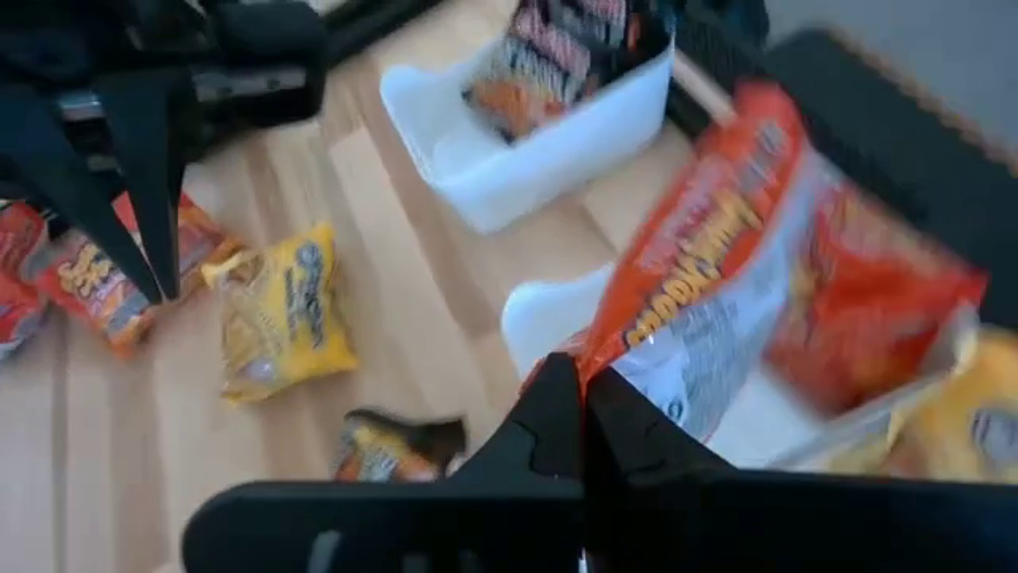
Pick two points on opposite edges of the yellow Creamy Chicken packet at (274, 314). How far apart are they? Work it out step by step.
Physical size: about 9.4 cm
Edge pixels: (223, 324), (335, 303)
Size in pixels = sqrt((335 - 223)^2 + (324 - 303)^2) = 114 px
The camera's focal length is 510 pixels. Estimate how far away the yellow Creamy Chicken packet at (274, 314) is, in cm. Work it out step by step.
Distance from the camera = focal length * physical size / size in pixels = 510 * 9.4 / 114 = 42.1 cm
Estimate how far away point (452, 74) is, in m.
0.443
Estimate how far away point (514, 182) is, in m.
0.377
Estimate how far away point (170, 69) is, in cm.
19.2
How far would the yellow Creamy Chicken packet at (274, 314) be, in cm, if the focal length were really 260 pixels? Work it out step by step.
Distance from the camera = focal length * physical size / size in pixels = 260 * 9.4 / 114 = 21.4 cm
